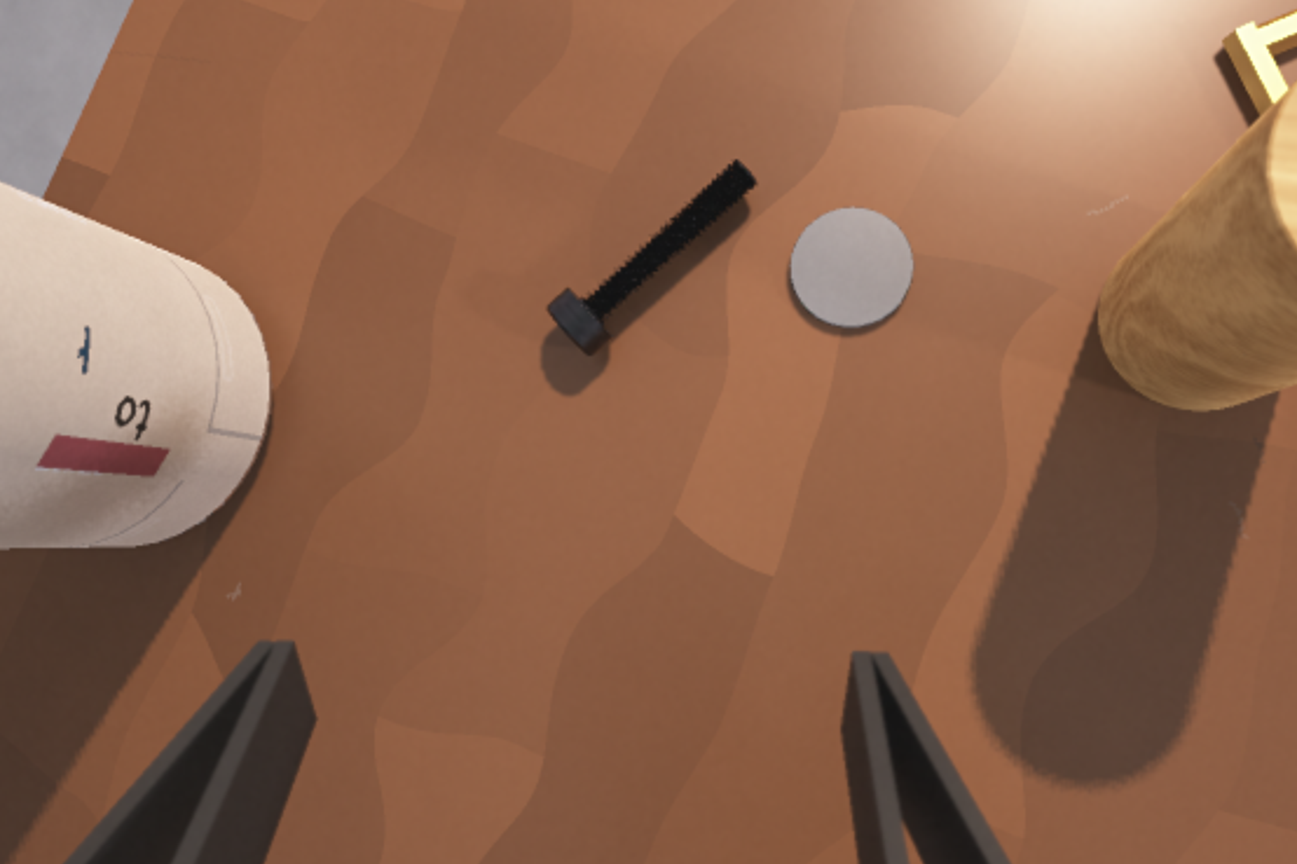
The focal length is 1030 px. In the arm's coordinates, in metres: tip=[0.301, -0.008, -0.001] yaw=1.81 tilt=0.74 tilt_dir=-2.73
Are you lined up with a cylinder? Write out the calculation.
Cylinder: at (1291, 240)
Where the gripper would land if lowered straight down: (697, 619)
Error right in the picture ≈ 0.066 m
Error up in the picture ≈ 0.042 m
Picture right, in the arm's axes = (cos(yaw), sin(yaw)) = (cos(1.81), sin(1.81)) = (-0.237, 0.972)
Picture up, in the arm's axes = (-sin(yaw), cos(yaw)) = (-0.972, -0.237)
Move = error right * picture right + error up * picture up = 0.066 * (-0.237, 0.972) + 0.042 * (-0.972, -0.237) = (-0.056, 0.054) m
Target = tip + move = (0.301, -0.008) + (-0.056, 0.054) = (0.245, 0.046) m
Length of the move = sqrt((-0.056)^2 + 0.054^2) = 0.078 m
Lined up (within 0.02 m)? 0.078 >= 0.02, so no
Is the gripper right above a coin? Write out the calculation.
Coin: at (851, 268)
Where the gripper would land if lowered straight down: (697, 619)
Error right in the picture ≈ 0.025 m
Error up in the picture ≈ 0.058 m
Picture right, in the arm's axes = (cos(yaw), sin(yaw)) = (cos(1.81), sin(1.81)) = (-0.237, 0.972)
Picture up, in the arm's axes = (-sin(yaw), cos(yaw)) = (-0.972, -0.237)
Move = error right * picture right + error up * picture up = 0.025 * (-0.237, 0.972) + 0.058 * (-0.972, -0.237) = (-0.062, 0.011) m
Target = tip + move = (0.301, -0.008) + (-0.062, 0.011) = (0.239, 0.003) m
Length of the move = sqrt((-0.062)^2 + 0.011^2) = 0.063 m
Lined up (within 0.02 m)? 0.063 >= 0.02, so no
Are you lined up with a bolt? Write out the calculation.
Bolt: at (647, 261)
Where the gripper would land if lowered straight down: (697, 619)
Error right in the picture ≈ -0.007 m
Error up in the picture ≈ 0.058 m
Picture right, in the arm's axes = (cos(yaw), sin(yaw)) = (cos(1.81), sin(1.81)) = (-0.237, 0.972)
Picture up, in the arm's axes = (-sin(yaw), cos(yaw)) = (-0.972, -0.237)
Move = error right * picture right + error up * picture up = -0.007 * (-0.237, 0.972) + 0.058 * (-0.972, -0.237) = (-0.055, -0.021) m
Target = tip + move = (0.301, -0.008) + (-0.055, -0.021) = (0.246, -0.029) m
Length of the move = sqrt((-0.055)^2 + (-0.021)^2) = 0.059 m
Lined up (within 0.02 m)? 0.059 >= 0.02, so no
